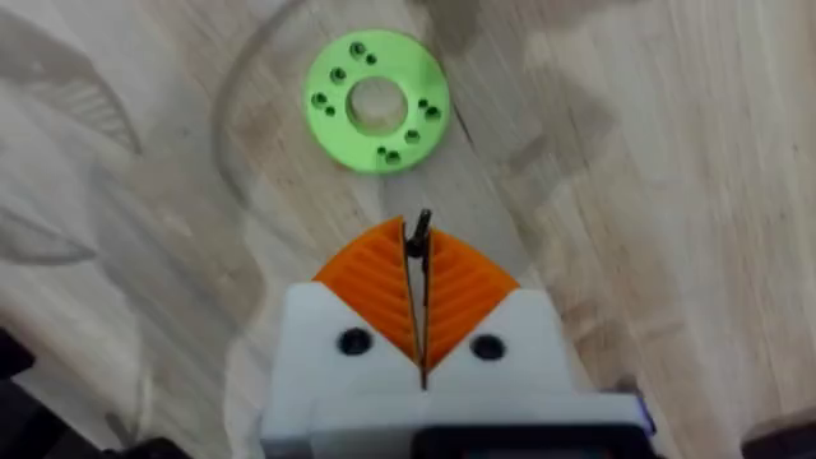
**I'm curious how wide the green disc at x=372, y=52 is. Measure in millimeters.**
88

